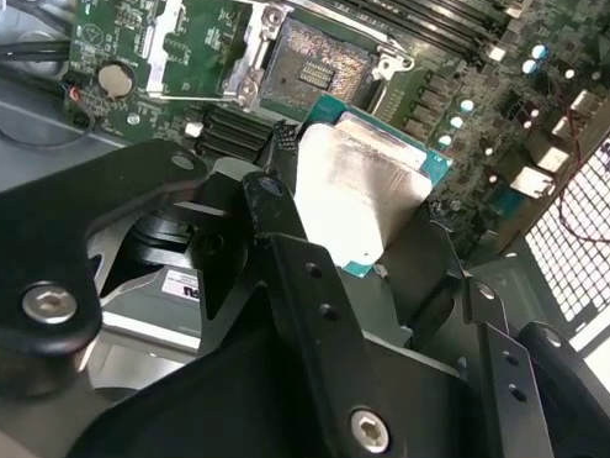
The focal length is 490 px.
(1) How far is the cpu cover at (196, 37) from the point at (324, 33)? Tell me briefly.
Solution: ~7.6 centimeters
(2) How far is the point at (111, 95) from the point at (508, 384)? Tell me briefly.
Solution: ~29.2 centimeters
(3) How far is the point at (178, 400) from the point at (58, 162)? Tell me briefly.
Solution: ~26.9 centimeters
(4) How far is the point at (558, 154) from the point at (413, 389)? Tell me briefly.
Solution: ~26.0 centimeters
(5) How far does the cpu cover at (196, 37) lie from the point of view of this shot? Answer in a sentence.
Solution: I'd estimate 28.7 centimeters.
(6) closer one? the point at (508, 384) / the point at (58, 162)
Tell me briefly.
Solution: The point at (508, 384), by the look of it.
